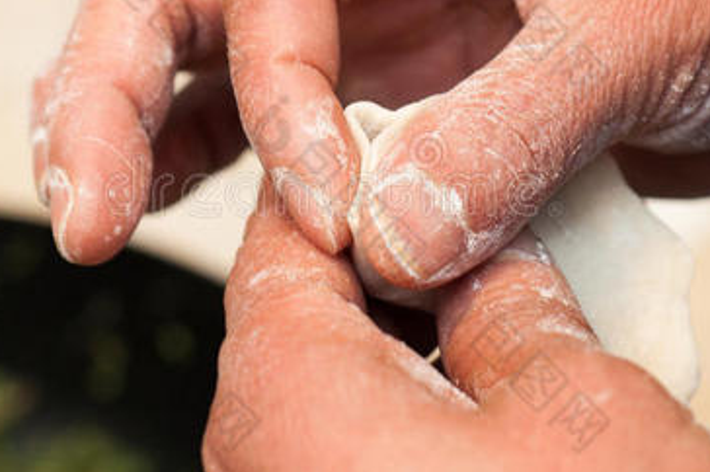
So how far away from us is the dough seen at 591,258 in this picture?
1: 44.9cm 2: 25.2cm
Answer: 2
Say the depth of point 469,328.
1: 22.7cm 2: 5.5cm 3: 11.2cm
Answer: 1
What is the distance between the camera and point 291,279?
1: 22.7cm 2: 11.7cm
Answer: 1
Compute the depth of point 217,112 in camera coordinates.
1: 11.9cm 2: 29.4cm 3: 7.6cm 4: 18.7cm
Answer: 2
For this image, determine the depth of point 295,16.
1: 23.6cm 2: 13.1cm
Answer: 1
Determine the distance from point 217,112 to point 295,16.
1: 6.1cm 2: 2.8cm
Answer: 1
